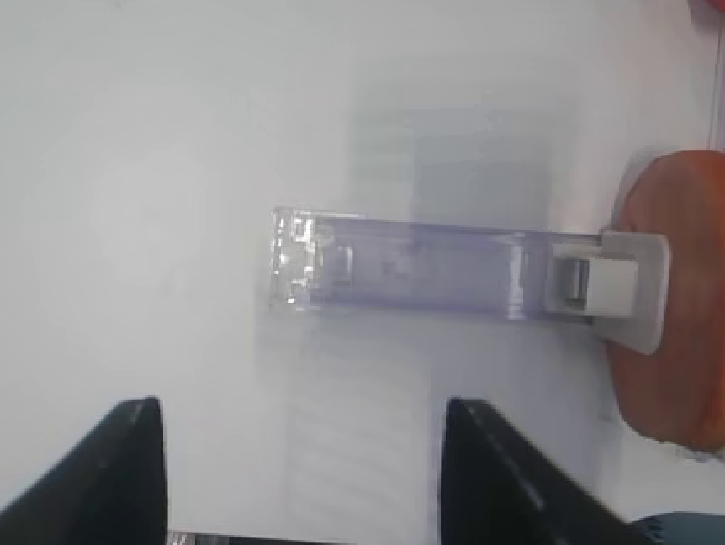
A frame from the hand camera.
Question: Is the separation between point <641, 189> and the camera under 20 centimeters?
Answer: nope

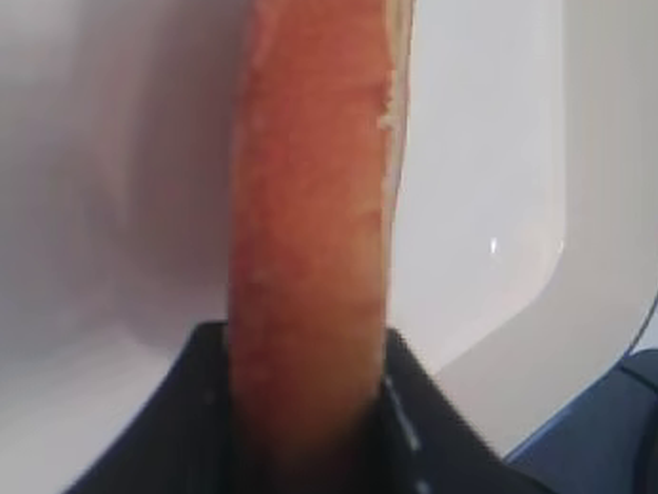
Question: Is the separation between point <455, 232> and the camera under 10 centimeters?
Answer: nope

